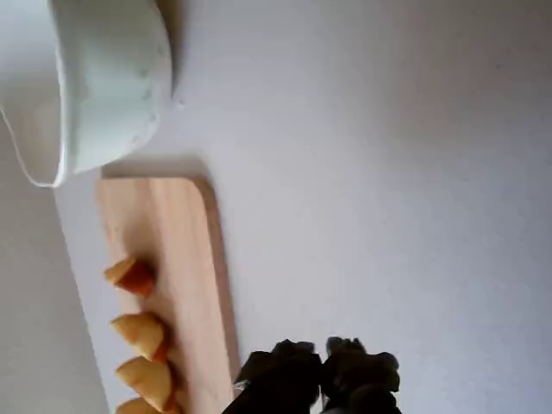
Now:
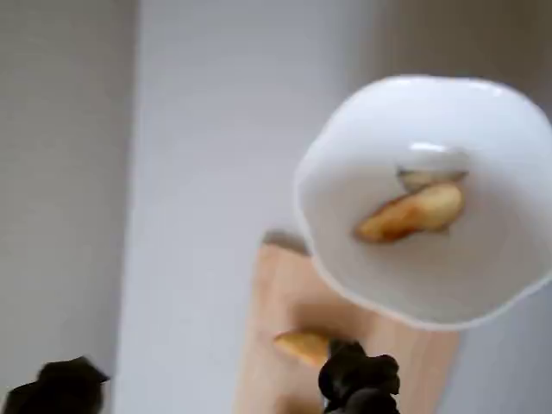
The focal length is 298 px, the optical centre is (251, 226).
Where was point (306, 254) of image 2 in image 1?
[111, 179]
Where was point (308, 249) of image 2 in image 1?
[112, 174]
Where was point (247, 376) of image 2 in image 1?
hidden
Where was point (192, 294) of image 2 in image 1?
[94, 260]
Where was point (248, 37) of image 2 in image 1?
out of view
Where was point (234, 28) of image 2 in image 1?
out of view
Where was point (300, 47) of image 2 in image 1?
out of view
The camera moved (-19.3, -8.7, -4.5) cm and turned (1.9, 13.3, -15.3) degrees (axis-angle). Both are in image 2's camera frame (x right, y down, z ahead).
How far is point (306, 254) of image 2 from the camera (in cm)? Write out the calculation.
In image 1: (111, 179)
Lens distortion: small
Corrected for the turn = (111, 179) rotated by (-1.9, -13.3, 15.3) degrees = (37, 133)
Disparity in x = 37 - 306 = -269 px
Pixels from centre = 37 - 251 = -214 px
Depth = (focal length · move right - pixels from centre · move ahead) / disparity = (298 · (-19.3) - (-214) · (-4.5)) / (-269) = (-5751.4 - 963) / (-269) = -6714.4 / (-269) = 25.0 cm
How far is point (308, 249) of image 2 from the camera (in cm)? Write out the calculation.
In image 1: (112, 174)
Lens distortion: small
Corrected for the turn = (112, 174) rotated by (-1.9, -13.3, 15.3) degrees = (40, 128)
Disparity in x = 40 - 308 = -268 px
Pixels from centre = 40 - 251 = -211 px
Depth = (focal length · move right - pixels from centre · move ahead) / disparity = (298 · (-19.3) - (-211) · (-4.5)) / (-268) = (-5751.4 - 949.5) / (-268) = -6700.9 / (-268) = 25.0 cm
